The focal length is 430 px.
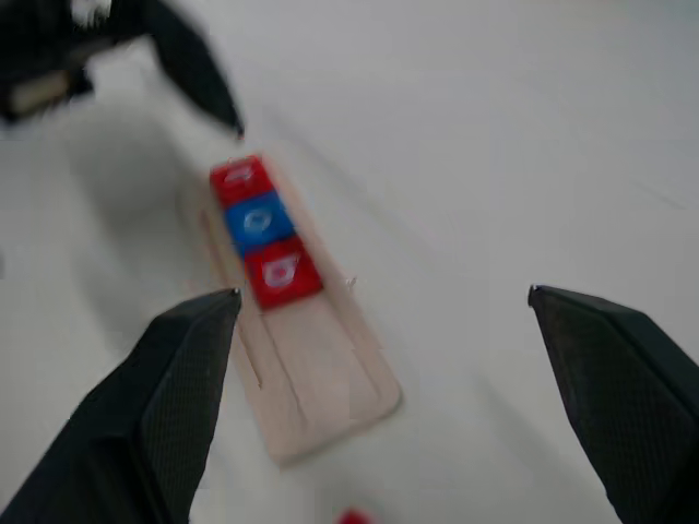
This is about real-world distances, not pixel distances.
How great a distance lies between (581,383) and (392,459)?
0.382 feet

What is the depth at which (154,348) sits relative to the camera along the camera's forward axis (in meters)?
0.070

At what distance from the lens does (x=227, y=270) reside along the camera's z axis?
224mm

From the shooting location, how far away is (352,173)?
275mm

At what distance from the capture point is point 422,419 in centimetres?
18.9

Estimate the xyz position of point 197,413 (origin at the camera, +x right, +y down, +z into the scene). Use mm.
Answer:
(-25, 26, 75)

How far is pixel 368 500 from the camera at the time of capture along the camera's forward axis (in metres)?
0.170

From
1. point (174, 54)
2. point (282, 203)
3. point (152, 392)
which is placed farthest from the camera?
point (282, 203)

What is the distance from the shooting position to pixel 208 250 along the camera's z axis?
233mm

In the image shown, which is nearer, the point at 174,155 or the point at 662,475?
the point at 662,475

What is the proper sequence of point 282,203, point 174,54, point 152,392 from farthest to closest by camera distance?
point 282,203 > point 174,54 > point 152,392

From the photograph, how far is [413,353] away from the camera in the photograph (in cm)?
20.7

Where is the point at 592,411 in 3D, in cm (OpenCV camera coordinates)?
(4.6, 2.8, 7.9)

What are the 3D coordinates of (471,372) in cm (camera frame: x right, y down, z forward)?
(5.9, 5.2, 19.9)

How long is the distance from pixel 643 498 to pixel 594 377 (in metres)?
0.020

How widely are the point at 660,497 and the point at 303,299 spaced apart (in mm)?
169

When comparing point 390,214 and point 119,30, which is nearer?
point 119,30

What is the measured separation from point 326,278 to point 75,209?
0.526 ft

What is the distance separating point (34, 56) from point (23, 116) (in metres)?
0.027

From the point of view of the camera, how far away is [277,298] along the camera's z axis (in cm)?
20.9

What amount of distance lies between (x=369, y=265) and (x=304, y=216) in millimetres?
51

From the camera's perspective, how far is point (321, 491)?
0.172 metres

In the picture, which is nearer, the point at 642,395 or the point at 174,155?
the point at 642,395
